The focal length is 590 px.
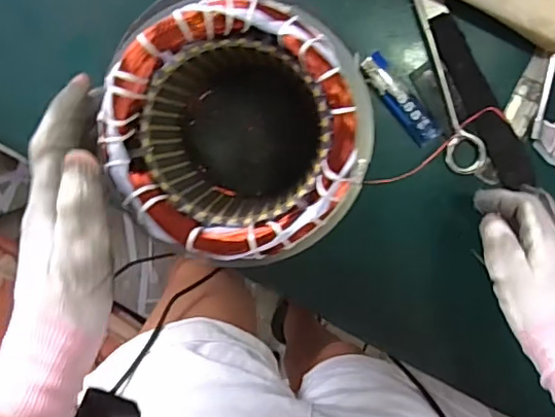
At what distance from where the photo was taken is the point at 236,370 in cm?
55.9

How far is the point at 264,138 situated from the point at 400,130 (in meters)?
0.111

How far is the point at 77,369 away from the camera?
0.312 metres

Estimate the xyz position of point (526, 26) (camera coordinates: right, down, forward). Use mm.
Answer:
(188, -138, 420)

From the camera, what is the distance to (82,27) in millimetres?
475

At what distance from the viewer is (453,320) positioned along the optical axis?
503 millimetres

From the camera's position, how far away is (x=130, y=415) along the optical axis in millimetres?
353

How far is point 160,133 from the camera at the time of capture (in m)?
0.422

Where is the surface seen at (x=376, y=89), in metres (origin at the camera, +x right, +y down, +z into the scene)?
(0.080, -0.097, 0.466)

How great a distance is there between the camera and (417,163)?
0.475 metres

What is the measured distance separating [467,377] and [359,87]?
0.265 m

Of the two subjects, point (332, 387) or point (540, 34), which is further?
point (332, 387)

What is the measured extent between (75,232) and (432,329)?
332 millimetres

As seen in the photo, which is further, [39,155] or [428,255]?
[428,255]

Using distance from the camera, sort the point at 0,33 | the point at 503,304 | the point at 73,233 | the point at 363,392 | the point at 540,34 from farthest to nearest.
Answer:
the point at 363,392 → the point at 0,33 → the point at 540,34 → the point at 503,304 → the point at 73,233

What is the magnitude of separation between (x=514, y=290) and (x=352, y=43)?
22.9 cm

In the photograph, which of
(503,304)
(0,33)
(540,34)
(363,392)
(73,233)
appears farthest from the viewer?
(363,392)

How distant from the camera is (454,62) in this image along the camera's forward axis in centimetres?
46.1

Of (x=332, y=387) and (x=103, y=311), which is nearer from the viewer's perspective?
(x=103, y=311)

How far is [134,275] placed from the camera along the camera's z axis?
1227 millimetres

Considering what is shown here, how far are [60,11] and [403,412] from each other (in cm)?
43.5

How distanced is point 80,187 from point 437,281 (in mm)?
320

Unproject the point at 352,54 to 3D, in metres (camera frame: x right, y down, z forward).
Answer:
(0.061, -0.125, 0.467)
